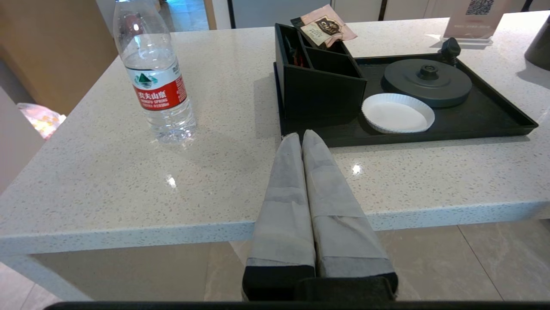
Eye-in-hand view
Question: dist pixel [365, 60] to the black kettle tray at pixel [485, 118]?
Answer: Approximately 23.7cm.

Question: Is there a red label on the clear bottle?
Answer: Yes, there is

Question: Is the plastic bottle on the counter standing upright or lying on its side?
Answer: Standing upright

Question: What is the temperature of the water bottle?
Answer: The photo can't show how warm or cold the bottle is.

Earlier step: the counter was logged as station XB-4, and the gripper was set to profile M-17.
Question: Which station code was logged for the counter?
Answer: XB-4

